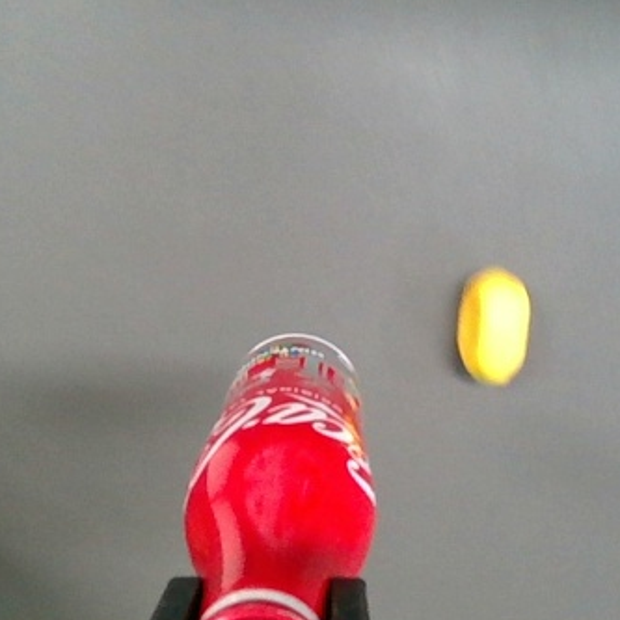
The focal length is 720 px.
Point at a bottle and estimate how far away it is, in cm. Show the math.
Pixel: (282, 494)
Edges: (191, 558), (361, 566)
Size in pixels = sqrt((361 - 191)^2 + (566 - 558)^2) = 170 px
True size: about 3.7 cm
Depth = focal length * true size / size in pixels = 720 * 3.7 / 170 = 15.7 cm
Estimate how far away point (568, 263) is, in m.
0.557
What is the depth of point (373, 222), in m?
0.546
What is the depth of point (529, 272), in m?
0.558
